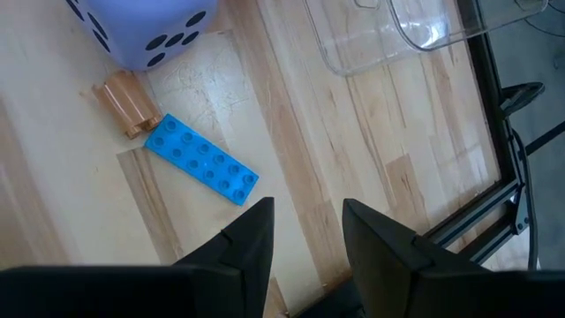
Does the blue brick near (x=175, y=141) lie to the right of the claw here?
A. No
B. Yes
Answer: A. No
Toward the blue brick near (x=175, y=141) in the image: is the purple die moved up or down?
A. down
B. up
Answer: A. down
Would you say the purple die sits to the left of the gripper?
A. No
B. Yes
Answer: B. Yes
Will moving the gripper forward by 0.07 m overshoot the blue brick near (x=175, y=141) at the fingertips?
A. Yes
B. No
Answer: B. No
